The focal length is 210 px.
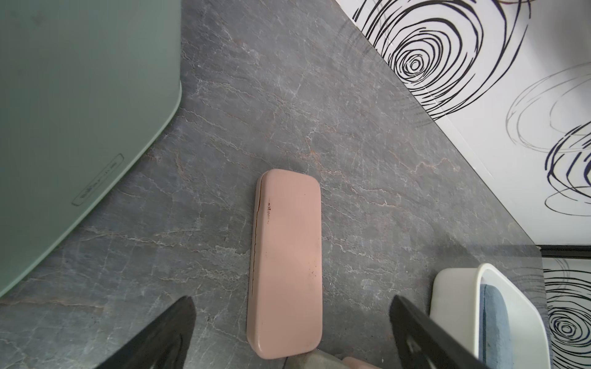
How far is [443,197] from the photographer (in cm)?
42.9

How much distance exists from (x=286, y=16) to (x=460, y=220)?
1.643ft

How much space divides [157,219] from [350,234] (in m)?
0.226

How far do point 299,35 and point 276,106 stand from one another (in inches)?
5.23

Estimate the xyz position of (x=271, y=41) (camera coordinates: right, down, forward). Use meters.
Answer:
(-0.031, -0.188, 0.285)

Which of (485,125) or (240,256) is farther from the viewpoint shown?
(485,125)

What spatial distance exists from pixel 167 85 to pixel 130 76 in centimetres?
4.9

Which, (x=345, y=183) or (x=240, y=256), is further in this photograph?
(x=345, y=183)

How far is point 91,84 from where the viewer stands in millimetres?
88

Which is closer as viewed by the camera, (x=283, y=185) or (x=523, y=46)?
(x=283, y=185)

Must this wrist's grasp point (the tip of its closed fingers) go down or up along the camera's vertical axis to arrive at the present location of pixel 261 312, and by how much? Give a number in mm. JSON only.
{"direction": "down", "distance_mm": 52}

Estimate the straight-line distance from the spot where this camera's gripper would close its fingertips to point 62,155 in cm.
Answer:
12.6

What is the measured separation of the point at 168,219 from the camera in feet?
0.608

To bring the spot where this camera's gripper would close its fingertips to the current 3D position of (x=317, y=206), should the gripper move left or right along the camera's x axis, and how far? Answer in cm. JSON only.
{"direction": "right", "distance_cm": 2.7}

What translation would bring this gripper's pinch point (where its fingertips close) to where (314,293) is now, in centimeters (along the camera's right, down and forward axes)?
(2.1, 4.9, 11.1)

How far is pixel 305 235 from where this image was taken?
0.704 feet

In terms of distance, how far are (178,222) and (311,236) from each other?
12.9 centimetres

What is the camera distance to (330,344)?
9.40 inches

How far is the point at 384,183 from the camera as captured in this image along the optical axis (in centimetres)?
34.4

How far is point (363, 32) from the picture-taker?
43.9 centimetres

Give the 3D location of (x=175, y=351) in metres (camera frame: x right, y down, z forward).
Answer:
(-0.046, 0.060, 0.081)

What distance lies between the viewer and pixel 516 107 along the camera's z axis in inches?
17.20

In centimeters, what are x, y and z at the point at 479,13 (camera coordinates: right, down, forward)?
(32.4, -28.2, 35.9)

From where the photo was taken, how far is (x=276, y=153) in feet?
0.832

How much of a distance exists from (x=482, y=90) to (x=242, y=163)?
532 millimetres

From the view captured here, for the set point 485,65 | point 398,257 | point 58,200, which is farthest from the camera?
point 485,65

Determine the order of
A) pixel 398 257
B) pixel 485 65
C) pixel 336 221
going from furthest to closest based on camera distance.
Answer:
pixel 485 65 → pixel 398 257 → pixel 336 221
